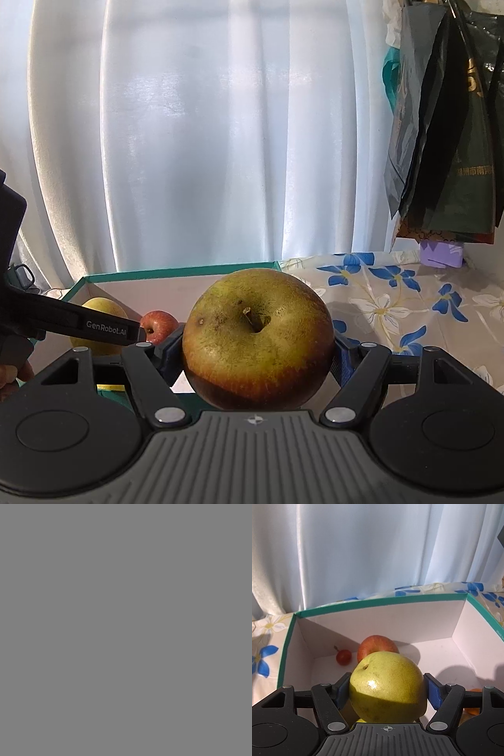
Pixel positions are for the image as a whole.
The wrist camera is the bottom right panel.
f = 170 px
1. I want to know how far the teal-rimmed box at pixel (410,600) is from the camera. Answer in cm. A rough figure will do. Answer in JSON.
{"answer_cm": 26}
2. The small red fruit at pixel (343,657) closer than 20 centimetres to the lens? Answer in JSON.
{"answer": false}
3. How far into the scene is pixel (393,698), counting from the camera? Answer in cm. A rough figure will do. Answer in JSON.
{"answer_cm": 10}
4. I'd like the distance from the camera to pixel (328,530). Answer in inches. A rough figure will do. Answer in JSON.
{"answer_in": 12}
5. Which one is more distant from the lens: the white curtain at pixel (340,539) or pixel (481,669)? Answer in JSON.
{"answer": "white curtain at pixel (340,539)"}
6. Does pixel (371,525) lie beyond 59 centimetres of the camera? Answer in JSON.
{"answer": false}
